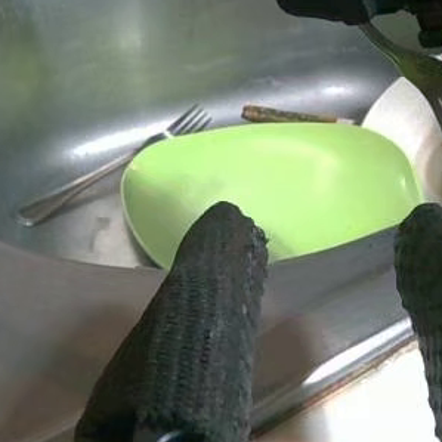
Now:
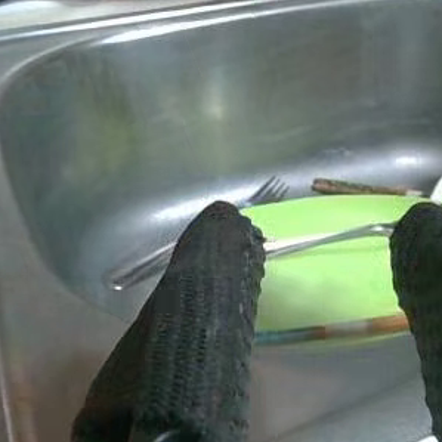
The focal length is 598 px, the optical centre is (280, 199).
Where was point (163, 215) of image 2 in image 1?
[79, 147]
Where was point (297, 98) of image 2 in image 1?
[221, 24]
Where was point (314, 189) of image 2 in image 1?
[244, 118]
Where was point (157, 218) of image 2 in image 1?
[72, 150]
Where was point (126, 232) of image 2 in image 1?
[36, 164]
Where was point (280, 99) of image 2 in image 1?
[202, 26]
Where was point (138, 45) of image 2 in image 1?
out of view
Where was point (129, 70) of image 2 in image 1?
out of view
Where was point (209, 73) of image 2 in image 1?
out of view
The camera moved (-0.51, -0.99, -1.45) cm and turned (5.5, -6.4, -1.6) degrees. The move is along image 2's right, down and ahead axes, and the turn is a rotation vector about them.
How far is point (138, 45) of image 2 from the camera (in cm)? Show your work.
Match in image 1: out of view, so can't triangulate
Estimated depth ≈ 45.5 cm
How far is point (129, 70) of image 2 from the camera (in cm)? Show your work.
Match in image 1: out of view, so can't triangulate
Estimated depth ≈ 45.7 cm
